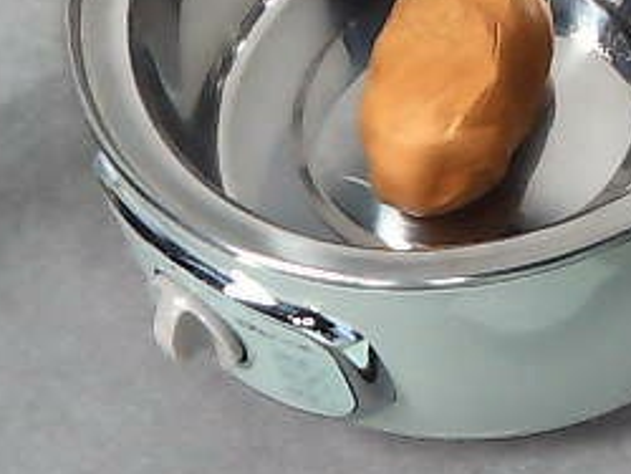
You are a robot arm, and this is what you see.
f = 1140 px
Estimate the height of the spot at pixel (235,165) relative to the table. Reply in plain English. It's 1.8in up.
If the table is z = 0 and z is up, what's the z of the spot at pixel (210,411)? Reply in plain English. Its height is 0.0in.
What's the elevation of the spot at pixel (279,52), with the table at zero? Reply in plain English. Its height is 1.9in.
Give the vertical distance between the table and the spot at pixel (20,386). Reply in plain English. Its height is 0.0in.
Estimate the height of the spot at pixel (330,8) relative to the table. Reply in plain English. It's 1.8in up.
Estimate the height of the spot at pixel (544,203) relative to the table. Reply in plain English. It's 1.5in up.
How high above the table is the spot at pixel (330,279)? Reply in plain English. Its height is 5.2in.
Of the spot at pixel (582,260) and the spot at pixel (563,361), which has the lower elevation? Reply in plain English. The spot at pixel (563,361) is lower.
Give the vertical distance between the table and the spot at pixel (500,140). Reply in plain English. Its height is 3.1in.
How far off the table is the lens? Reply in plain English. It's 15.6in up.
